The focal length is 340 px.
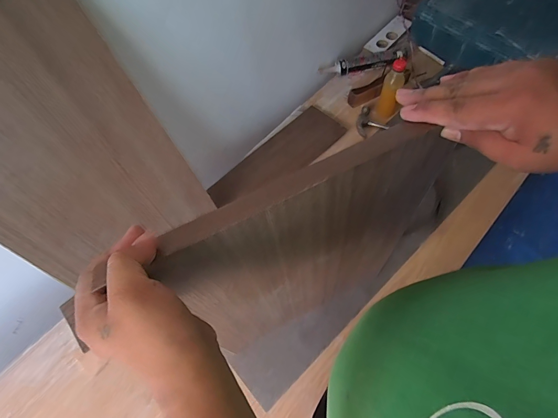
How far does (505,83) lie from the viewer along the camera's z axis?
24.9 centimetres

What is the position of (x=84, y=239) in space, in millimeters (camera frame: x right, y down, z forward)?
(-379, 59, 660)

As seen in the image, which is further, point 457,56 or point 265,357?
point 457,56

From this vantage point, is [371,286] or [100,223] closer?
[100,223]

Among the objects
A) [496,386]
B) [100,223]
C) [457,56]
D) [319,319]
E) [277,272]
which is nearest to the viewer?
[496,386]

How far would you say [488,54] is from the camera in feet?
3.086

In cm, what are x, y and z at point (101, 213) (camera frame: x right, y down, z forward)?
(-34.4, 0.9, 65.7)

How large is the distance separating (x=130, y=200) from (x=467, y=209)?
2.493 feet

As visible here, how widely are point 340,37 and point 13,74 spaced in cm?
101.4

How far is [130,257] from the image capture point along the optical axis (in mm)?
228

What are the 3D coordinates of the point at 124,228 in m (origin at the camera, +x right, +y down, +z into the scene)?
(-0.316, 0.040, 0.691)

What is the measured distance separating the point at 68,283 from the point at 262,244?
559mm

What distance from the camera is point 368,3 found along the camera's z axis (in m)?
1.050

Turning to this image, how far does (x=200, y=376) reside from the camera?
221 millimetres

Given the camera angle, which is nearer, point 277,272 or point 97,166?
point 277,272

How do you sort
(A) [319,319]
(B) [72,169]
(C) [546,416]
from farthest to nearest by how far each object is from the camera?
(A) [319,319] → (B) [72,169] → (C) [546,416]

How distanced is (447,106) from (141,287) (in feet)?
0.869

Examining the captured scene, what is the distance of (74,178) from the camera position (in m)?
0.604

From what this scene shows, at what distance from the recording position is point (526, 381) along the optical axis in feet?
0.584

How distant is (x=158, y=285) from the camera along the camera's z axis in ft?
0.744

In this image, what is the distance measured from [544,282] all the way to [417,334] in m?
0.101

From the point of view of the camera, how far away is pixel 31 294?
3.447ft

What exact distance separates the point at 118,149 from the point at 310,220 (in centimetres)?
46.2
